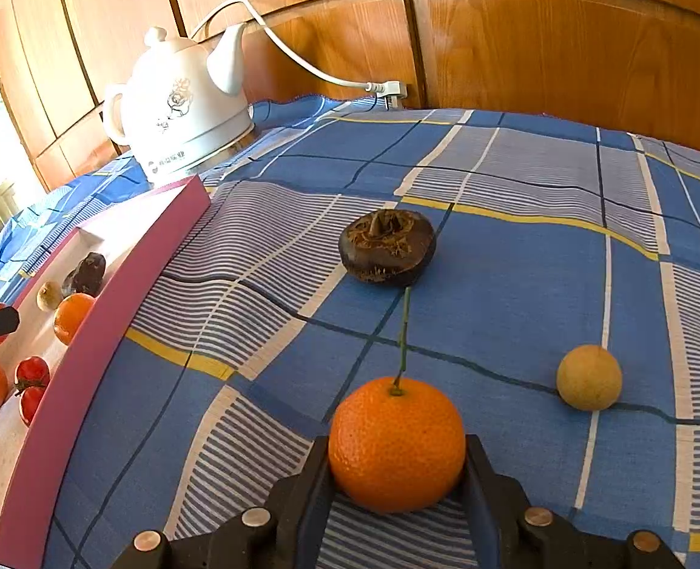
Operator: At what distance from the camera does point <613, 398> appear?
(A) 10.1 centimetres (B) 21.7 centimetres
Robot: (A) 10.1 centimetres
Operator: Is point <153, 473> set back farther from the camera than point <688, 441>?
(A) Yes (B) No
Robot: (A) Yes
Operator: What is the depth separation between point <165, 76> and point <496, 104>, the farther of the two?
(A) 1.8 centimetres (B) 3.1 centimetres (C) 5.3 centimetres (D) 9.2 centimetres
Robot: (C) 5.3 centimetres
